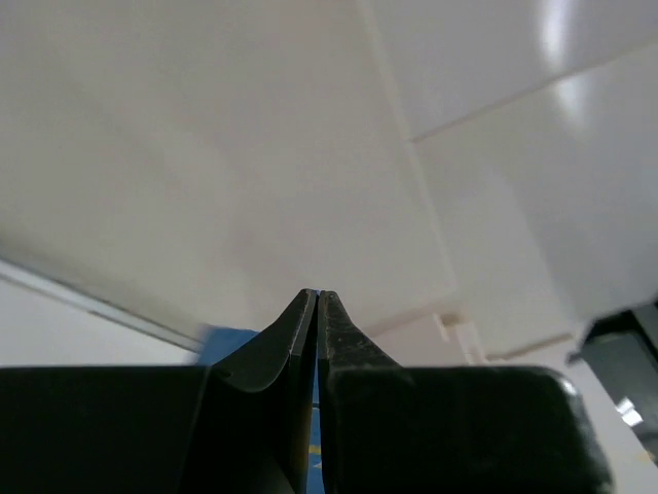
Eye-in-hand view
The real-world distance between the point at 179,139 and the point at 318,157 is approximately 17.3cm.
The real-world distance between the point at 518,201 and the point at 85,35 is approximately 67.9cm.
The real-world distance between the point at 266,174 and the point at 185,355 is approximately 47.5cm.
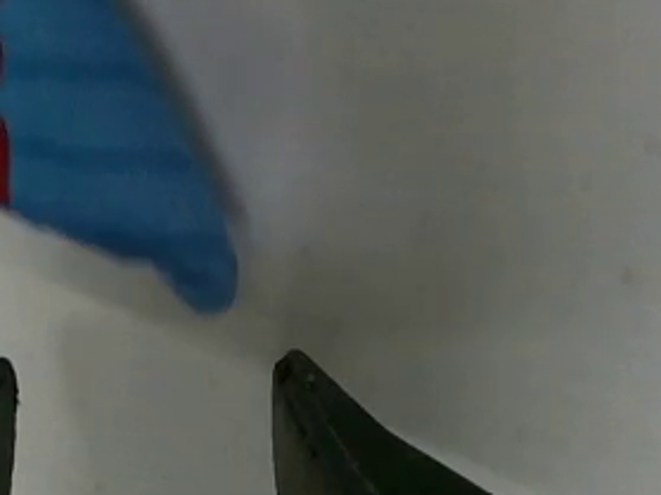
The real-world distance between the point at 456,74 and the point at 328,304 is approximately 4.0cm.
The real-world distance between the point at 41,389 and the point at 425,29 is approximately 9.7cm.
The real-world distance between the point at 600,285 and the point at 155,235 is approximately 6.2cm.
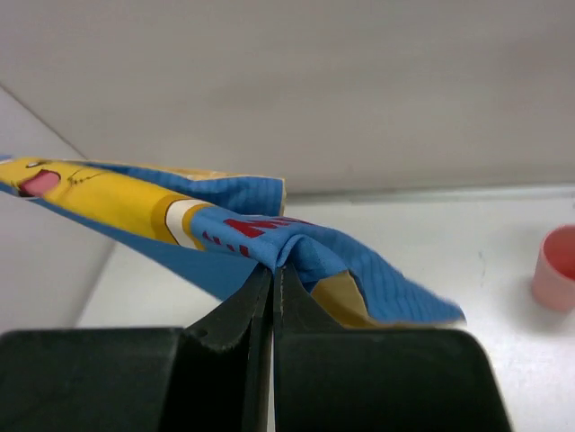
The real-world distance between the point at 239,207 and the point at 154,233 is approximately 4.5cm.
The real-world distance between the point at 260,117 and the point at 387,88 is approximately 22.4cm.
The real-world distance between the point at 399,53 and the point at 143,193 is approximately 45.5cm.
